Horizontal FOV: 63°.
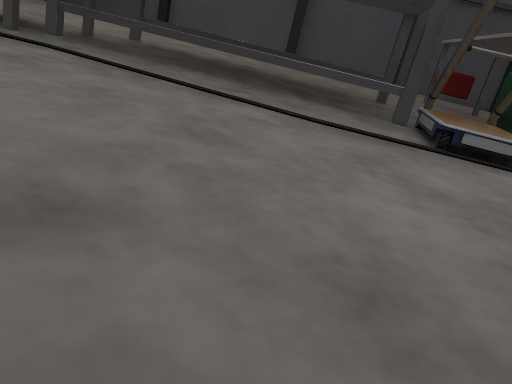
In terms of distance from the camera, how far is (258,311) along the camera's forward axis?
57.8cm

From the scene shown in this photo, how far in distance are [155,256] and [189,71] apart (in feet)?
8.048

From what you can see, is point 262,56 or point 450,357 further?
point 262,56

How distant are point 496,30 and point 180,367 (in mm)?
7885

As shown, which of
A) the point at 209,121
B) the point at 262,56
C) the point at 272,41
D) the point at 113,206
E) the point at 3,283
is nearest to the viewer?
the point at 3,283

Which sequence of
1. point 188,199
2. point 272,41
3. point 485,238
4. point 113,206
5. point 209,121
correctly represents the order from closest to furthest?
1. point 113,206
2. point 188,199
3. point 485,238
4. point 209,121
5. point 272,41

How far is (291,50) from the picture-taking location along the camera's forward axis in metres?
7.228

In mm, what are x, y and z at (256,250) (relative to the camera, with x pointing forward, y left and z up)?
(739, -1, -104)

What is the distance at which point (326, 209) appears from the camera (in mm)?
1007

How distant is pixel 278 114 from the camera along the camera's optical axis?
209.7 centimetres

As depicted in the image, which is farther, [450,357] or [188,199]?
[188,199]

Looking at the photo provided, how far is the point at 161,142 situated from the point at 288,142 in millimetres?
542

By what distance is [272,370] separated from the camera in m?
0.482

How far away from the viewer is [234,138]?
1.444 metres

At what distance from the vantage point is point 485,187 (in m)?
1.626

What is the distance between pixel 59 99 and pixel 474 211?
1385 mm

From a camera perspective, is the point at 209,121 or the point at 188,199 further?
the point at 209,121

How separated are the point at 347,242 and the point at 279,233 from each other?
0.147 m

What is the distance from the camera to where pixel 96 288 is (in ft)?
1.790

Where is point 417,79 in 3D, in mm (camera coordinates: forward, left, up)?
(2663, -1032, 719)

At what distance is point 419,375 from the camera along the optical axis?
1.744 ft

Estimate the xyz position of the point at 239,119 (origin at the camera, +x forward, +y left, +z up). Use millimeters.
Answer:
(1763, 70, 307)

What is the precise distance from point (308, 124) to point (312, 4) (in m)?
5.843
